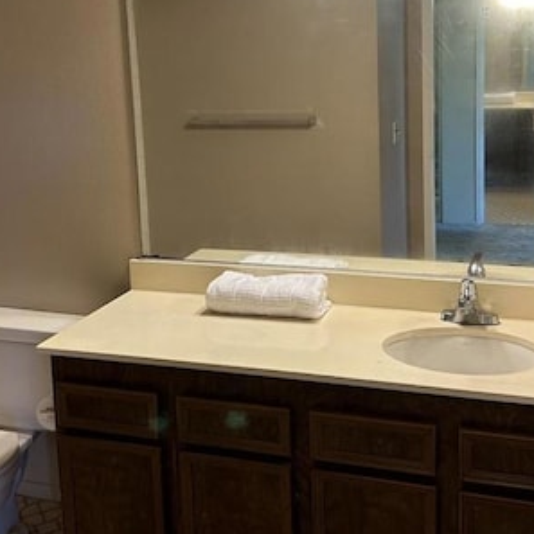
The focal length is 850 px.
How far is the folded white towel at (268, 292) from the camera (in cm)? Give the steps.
Edge pixels: (205, 294), (329, 297)
Actual size ≈ 34.8 cm
Size in pixels = √((329 − 205)² + (297 − 294)²) = 124 px
Distance = focal length × actual size ÷ size in pixels = 850 × 34.8 ÷ 124 = 238.5 cm
